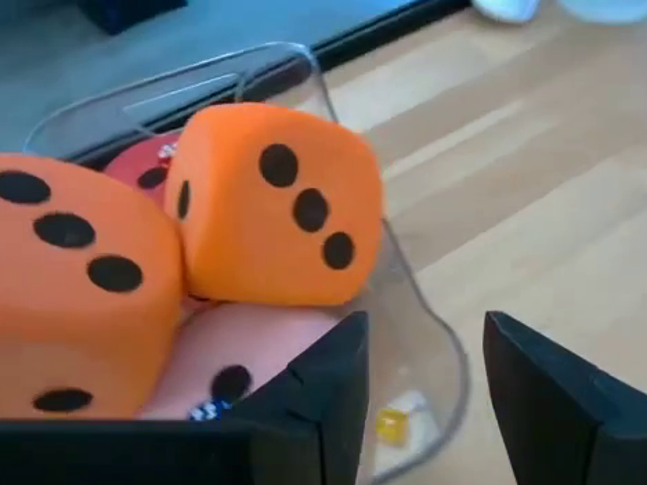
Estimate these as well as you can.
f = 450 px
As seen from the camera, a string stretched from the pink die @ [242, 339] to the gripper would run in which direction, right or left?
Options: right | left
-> right
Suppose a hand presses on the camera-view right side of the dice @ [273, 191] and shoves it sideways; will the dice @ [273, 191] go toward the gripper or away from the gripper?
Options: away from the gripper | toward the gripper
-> away from the gripper
